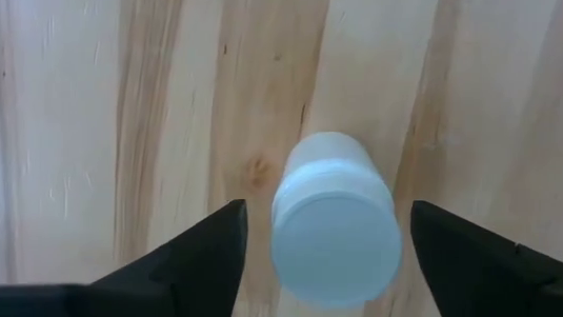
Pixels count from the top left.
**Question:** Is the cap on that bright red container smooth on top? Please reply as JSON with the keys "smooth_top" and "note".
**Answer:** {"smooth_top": true, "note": "The container is white or pale bluish, not bright red."}

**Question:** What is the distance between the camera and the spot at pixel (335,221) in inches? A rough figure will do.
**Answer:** ~3 in

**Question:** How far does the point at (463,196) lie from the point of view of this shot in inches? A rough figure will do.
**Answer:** ~6 in

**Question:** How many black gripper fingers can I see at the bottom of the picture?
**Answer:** Two

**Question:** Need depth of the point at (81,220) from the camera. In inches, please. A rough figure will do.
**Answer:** ~6 in

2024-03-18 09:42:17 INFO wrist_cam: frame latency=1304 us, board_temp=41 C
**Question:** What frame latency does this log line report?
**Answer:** 1304 us

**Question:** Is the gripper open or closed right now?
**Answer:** Open

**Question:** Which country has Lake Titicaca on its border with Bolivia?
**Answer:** Peru

